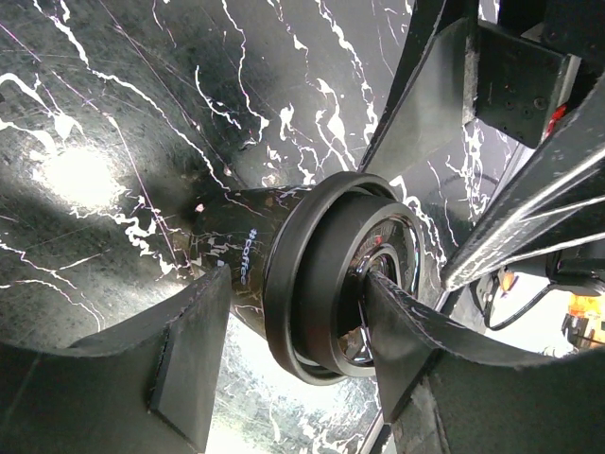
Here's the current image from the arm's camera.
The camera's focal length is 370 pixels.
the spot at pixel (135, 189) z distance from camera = 18 centimeters.
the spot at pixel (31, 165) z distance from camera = 15 centimeters.
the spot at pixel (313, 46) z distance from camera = 24 centimeters.
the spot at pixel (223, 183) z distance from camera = 21 centimeters.
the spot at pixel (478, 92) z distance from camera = 18 centimeters.
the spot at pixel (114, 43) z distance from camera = 17 centimeters.
